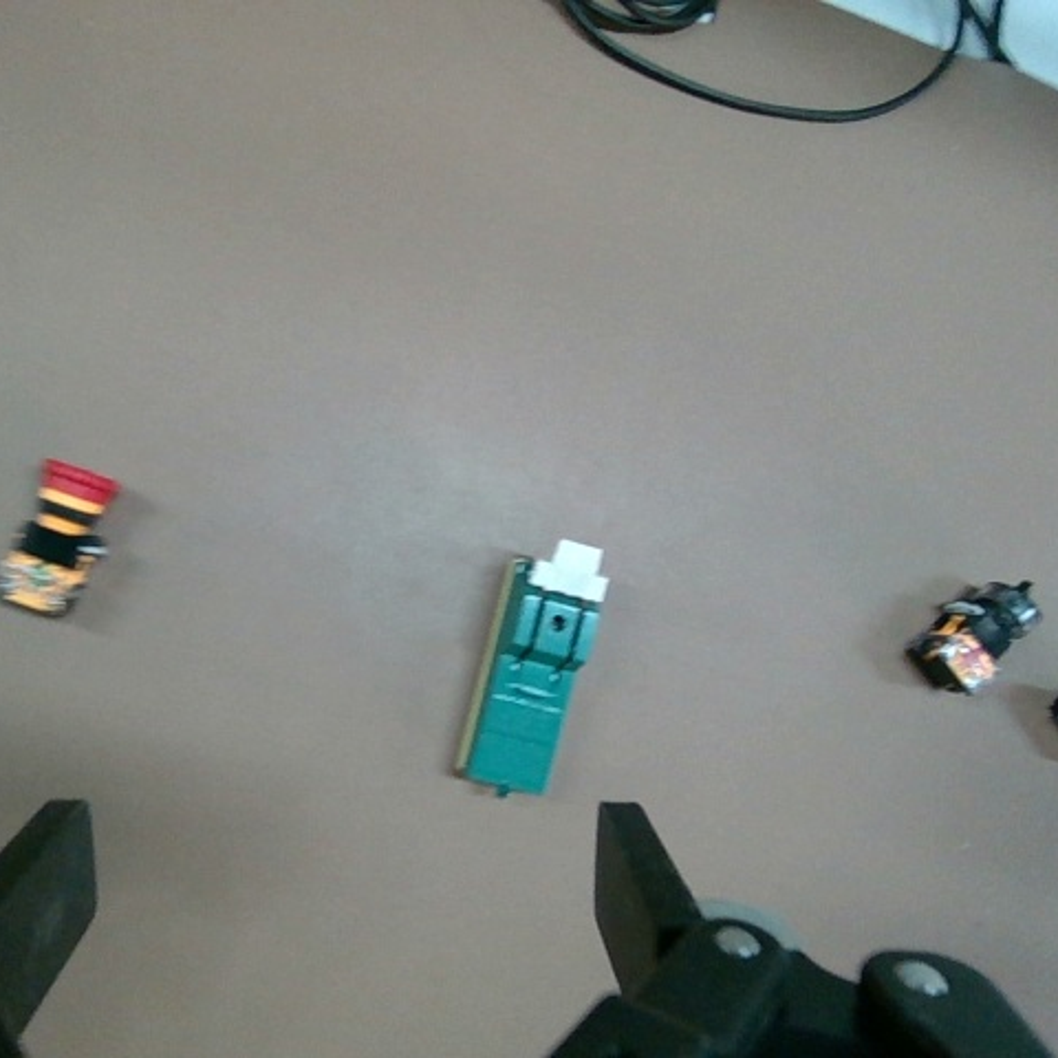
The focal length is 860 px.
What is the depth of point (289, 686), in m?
0.47
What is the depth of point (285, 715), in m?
0.46
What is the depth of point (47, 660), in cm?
44.7
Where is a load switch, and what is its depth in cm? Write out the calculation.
Location: (536, 673)
Opposite edges: (497, 791), (568, 541)
Size in the image = sqrt((568 - 497)^2 + (791 - 541)^2) = 260 px
Actual size: about 13.8 cm
Distance = focal length * actual size / size in the image = 860 * 13.8 / 260 = 45.6 cm
